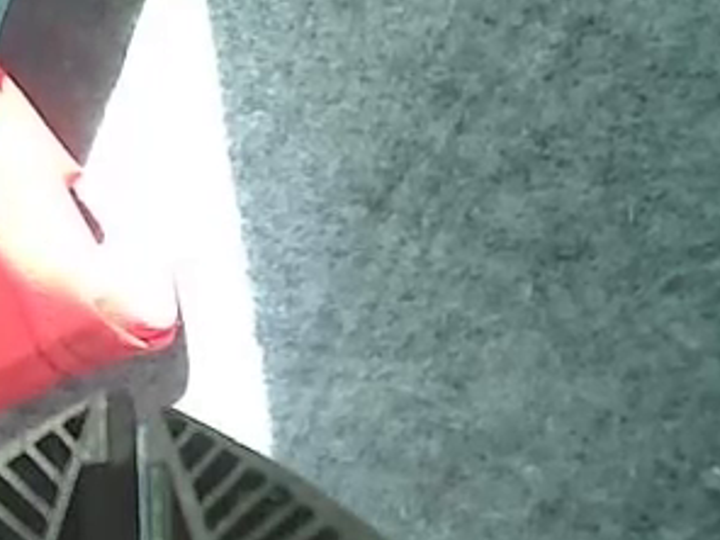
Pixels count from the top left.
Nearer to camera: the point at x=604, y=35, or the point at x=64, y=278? the point at x=64, y=278
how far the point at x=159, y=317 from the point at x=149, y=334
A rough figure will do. roughly 4 millimetres
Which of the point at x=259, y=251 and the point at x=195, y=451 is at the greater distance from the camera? the point at x=259, y=251
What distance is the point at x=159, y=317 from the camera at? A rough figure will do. roughly 227 millimetres
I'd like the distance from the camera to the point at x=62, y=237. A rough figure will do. roughly 208 millimetres
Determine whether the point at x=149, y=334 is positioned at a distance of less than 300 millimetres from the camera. yep
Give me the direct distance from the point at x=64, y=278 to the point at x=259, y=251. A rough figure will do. roughly 58 millimetres
